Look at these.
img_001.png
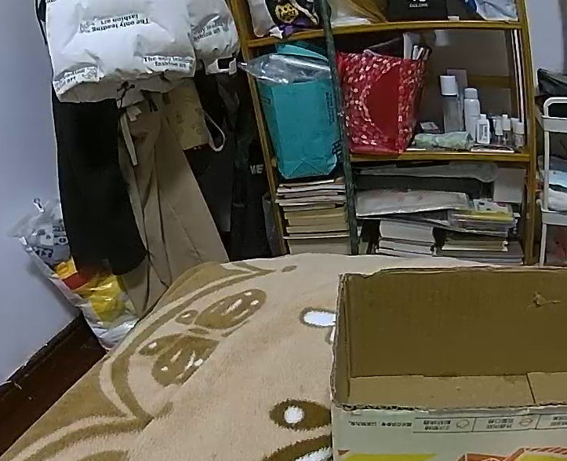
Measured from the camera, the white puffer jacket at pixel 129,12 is 858 millimeters away.
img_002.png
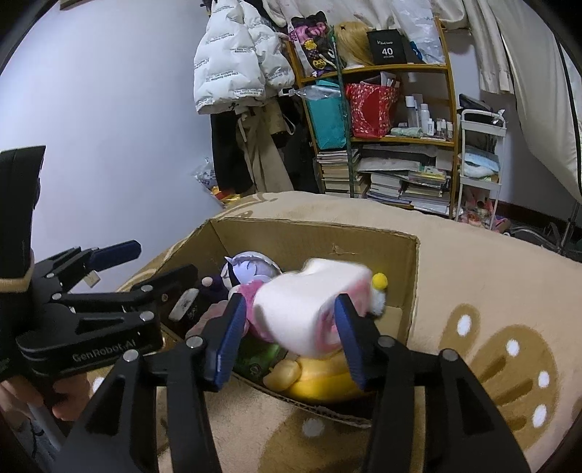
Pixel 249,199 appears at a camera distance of 630 millimeters.
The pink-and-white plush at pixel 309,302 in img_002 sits 115 millimeters from the camera.
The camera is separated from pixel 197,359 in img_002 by 67 millimeters.
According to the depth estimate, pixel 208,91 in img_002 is 686 millimeters from the camera.
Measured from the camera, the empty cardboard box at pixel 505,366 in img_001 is 386 millimeters away.
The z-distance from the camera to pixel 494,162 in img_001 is 1162 millimeters.
